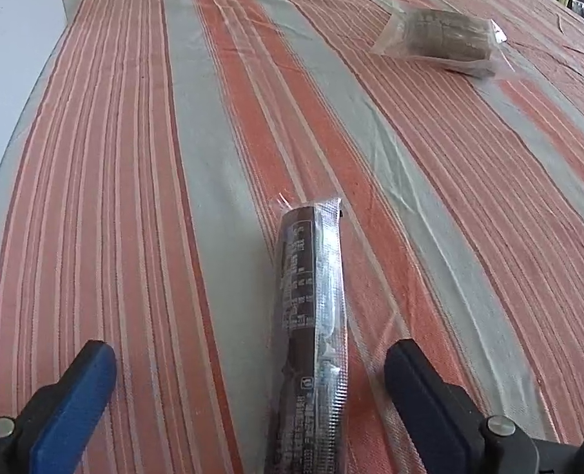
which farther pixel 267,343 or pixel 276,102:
Pixel 276,102.
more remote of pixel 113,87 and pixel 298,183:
Pixel 113,87.
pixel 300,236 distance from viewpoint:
5.3 inches.
